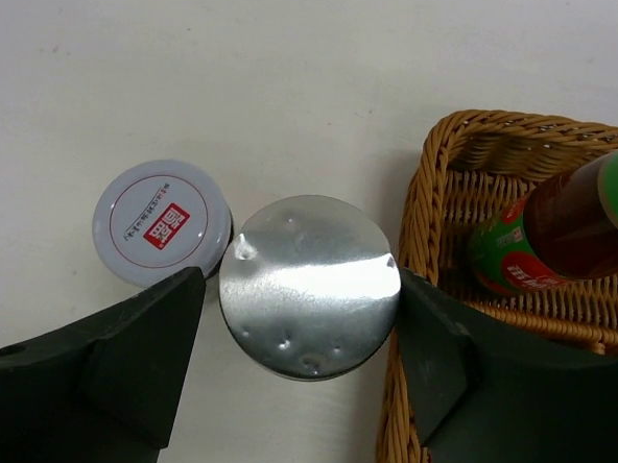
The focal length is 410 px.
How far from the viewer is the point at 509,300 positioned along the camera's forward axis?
27.0cm

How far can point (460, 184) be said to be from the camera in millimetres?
291

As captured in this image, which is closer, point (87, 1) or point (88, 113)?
point (88, 113)

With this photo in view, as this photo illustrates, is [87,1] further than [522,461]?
Yes

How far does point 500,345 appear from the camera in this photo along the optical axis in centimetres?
7.6

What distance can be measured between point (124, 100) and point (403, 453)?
0.29 metres

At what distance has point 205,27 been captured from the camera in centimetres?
32.1

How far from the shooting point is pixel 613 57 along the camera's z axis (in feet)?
1.11

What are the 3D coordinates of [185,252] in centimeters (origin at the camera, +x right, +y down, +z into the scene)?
(-5.5, 0.9, 18.0)

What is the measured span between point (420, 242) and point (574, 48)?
253 mm

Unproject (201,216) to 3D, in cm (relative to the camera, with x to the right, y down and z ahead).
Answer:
(-4.8, -0.7, 18.4)

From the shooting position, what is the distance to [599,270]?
0.18 metres

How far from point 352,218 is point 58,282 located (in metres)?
0.23

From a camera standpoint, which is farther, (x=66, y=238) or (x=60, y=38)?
(x=60, y=38)

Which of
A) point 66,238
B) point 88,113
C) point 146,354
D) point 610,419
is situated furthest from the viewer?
point 88,113

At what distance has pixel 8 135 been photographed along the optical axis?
28.9cm

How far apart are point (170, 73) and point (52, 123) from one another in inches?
3.65

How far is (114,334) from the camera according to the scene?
0.281 ft

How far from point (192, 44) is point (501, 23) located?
0.838 feet

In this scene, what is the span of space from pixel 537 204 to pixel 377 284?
0.11m

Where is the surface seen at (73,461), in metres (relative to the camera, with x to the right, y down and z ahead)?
(-0.044, 0.043, 0.074)

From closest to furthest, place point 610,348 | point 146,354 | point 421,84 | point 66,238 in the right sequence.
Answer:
point 146,354 < point 610,348 < point 66,238 < point 421,84

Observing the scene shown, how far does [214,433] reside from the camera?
0.25 m
